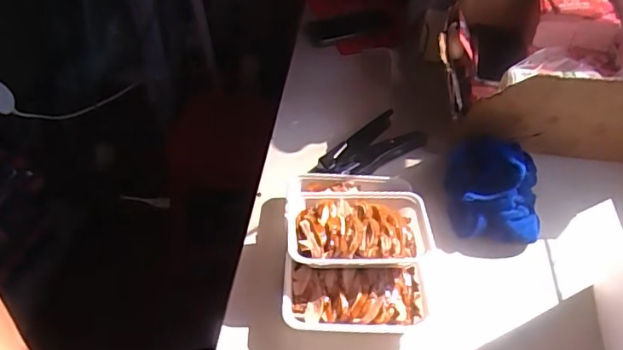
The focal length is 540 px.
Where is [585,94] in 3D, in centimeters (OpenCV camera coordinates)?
(35.3, -10.4, 69.7)

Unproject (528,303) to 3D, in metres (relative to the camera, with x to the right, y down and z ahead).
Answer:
(0.287, 0.169, 0.711)

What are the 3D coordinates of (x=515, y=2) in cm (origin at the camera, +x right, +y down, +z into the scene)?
(34.5, -29.2, 91.7)

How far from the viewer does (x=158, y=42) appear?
1298 millimetres

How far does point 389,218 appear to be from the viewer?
2.227 ft

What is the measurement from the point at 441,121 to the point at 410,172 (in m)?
0.100

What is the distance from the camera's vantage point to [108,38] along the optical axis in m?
1.267

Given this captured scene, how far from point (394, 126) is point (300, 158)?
0.192 m

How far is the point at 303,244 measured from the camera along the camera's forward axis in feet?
2.207

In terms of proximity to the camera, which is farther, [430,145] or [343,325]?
[430,145]

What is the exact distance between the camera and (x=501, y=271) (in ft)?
2.204

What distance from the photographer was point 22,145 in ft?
4.380

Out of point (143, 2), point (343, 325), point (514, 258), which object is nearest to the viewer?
point (343, 325)

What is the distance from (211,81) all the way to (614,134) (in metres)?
0.958

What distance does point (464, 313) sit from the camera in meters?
0.655

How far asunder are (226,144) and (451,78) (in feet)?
2.555

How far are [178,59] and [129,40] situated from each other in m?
0.135

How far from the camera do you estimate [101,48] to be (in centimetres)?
127.0

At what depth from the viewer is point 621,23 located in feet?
2.734

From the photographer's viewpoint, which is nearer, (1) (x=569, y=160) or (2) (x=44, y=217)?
(1) (x=569, y=160)

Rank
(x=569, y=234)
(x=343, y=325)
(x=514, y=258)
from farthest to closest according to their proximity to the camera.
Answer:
(x=569, y=234), (x=514, y=258), (x=343, y=325)

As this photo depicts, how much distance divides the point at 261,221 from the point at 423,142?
0.343 metres

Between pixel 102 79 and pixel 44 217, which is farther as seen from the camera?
pixel 44 217
